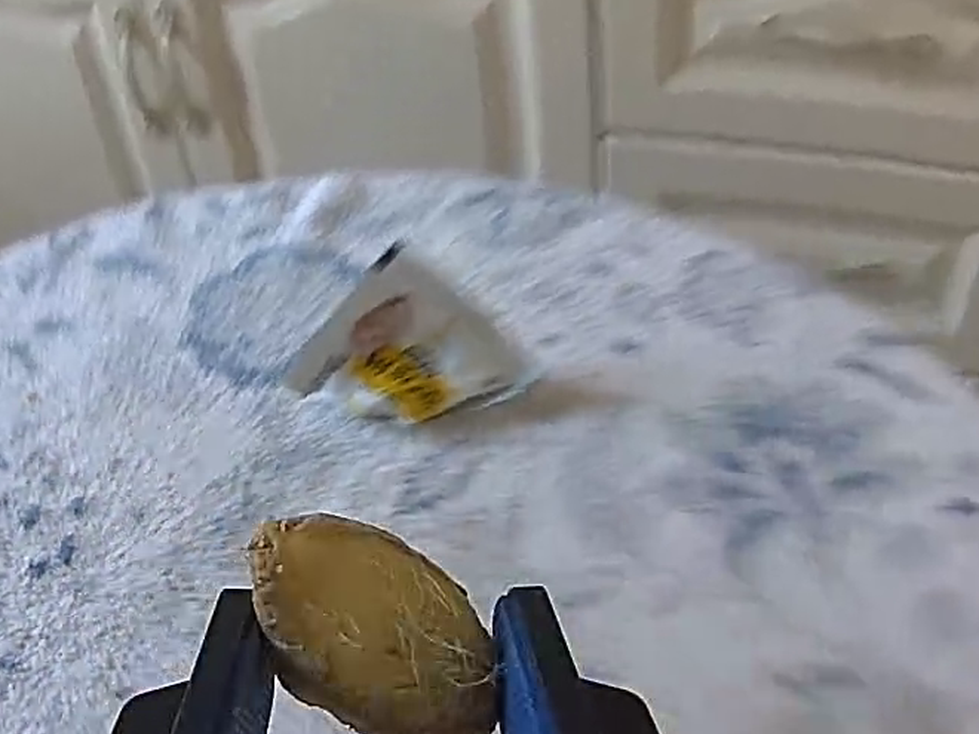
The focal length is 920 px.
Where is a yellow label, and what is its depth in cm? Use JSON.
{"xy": [398, 372], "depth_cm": 27.3}
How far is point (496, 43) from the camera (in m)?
0.685
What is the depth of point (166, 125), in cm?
84.0
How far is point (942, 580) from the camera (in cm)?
19.9
